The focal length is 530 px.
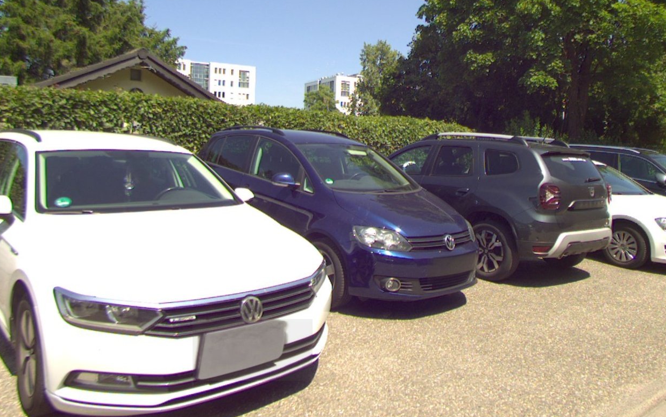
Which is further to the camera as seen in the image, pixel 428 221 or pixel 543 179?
pixel 543 179

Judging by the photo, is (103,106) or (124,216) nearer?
(124,216)

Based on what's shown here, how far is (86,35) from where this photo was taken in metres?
18.7

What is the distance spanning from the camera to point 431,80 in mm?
23583

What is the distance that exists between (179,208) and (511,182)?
3935mm

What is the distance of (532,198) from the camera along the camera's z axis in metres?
5.88

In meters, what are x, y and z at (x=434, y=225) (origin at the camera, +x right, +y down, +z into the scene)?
(0.92, 0.14, 4.85)

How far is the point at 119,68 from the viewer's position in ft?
34.8

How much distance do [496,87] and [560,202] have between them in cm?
1623

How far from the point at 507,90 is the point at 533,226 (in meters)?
16.3

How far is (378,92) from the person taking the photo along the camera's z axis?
85.4 feet

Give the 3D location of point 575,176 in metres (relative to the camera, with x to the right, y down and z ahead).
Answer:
(2.76, -0.35, 6.03)

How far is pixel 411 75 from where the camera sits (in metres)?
23.5

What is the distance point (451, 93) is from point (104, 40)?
14.2 metres

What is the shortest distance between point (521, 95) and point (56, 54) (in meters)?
17.1

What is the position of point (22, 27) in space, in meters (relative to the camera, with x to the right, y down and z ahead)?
(-10.82, -6.06, 18.33)

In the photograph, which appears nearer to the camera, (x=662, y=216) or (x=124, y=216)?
(x=124, y=216)

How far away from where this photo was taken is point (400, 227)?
4.71 meters

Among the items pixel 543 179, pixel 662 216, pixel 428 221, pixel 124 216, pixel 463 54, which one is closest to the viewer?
pixel 124 216

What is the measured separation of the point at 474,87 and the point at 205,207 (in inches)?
672

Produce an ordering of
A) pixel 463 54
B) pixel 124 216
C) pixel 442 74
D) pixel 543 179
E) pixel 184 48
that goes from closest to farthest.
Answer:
pixel 124 216 → pixel 543 179 → pixel 463 54 → pixel 442 74 → pixel 184 48

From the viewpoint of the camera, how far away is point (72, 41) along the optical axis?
19166 millimetres

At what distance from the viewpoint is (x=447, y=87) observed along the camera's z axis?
19.3 m
